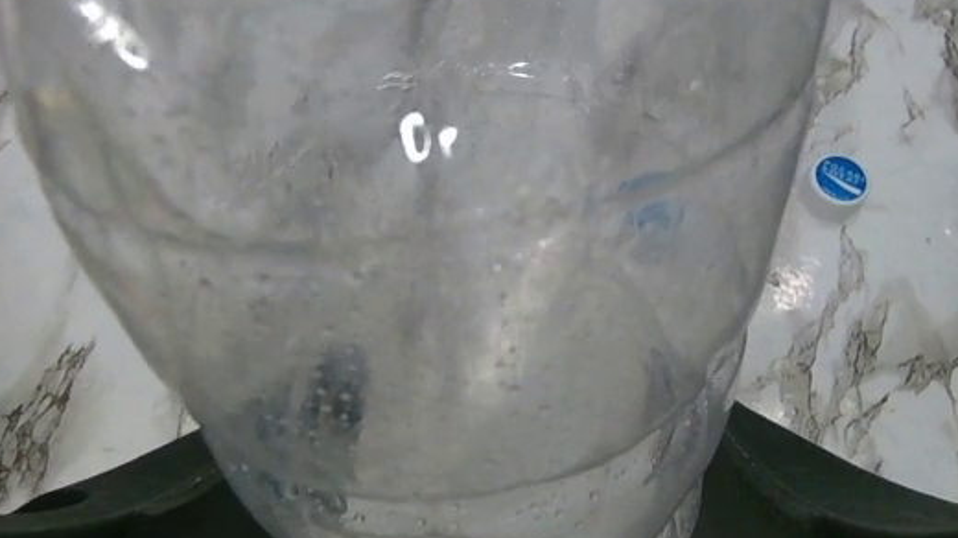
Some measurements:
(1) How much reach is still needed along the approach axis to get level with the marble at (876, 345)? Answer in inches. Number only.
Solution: 4.0
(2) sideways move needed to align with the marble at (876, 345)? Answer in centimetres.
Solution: right 15.9
